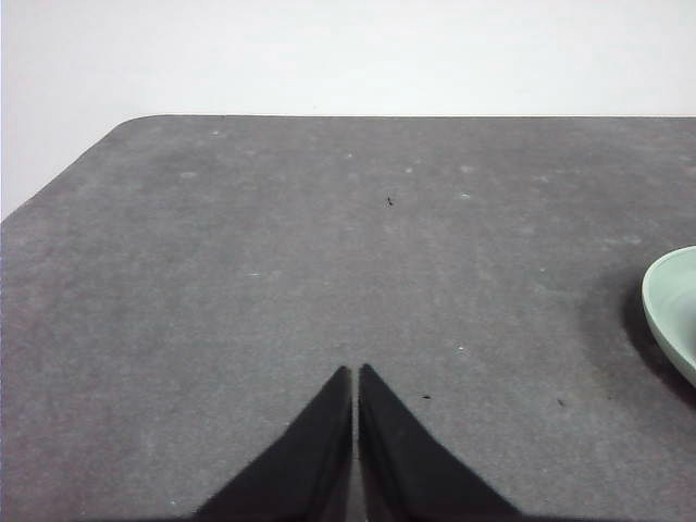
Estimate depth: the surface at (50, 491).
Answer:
22.2cm
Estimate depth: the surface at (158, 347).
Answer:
30.1cm
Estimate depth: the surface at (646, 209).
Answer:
47.0cm
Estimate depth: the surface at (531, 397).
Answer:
27.3cm
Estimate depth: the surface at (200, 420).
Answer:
25.6cm
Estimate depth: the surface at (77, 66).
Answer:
65.0cm
